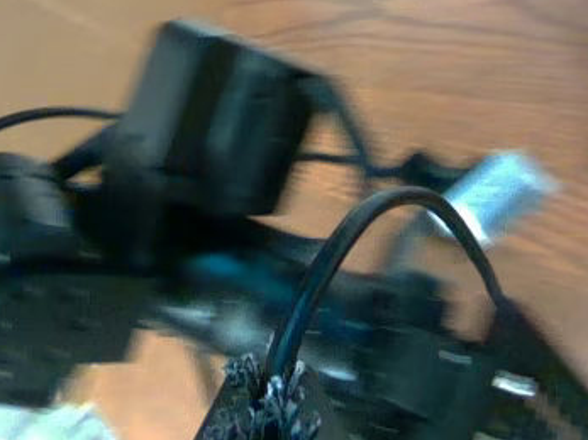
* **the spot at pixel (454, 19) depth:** 23.8 inches
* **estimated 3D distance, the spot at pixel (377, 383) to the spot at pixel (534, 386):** 1.9 inches
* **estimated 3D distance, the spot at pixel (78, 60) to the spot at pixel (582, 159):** 26.9 inches
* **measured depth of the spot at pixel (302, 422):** 2.9 inches
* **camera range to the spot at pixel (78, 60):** 31.8 inches
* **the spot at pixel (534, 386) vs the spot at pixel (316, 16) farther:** the spot at pixel (316, 16)
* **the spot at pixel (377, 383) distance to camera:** 7.4 inches
